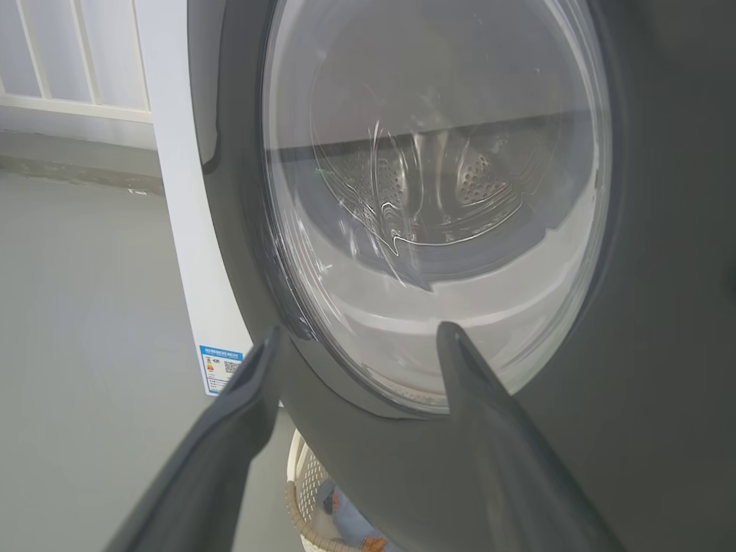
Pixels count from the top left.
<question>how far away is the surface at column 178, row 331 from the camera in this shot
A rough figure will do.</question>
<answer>It's about 75 centimetres away.</answer>
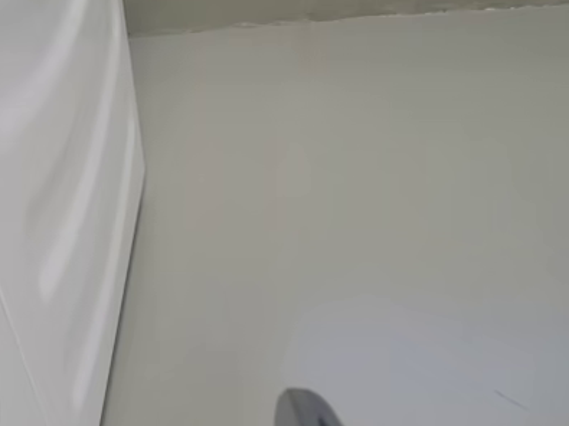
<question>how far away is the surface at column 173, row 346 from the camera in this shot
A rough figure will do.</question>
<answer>It's about 53 centimetres away.</answer>
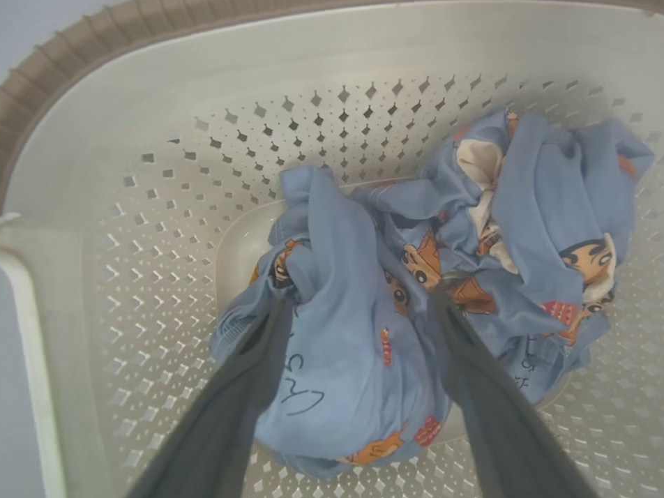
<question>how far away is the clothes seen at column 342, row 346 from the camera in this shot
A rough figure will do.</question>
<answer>It's about 13 centimetres away.</answer>
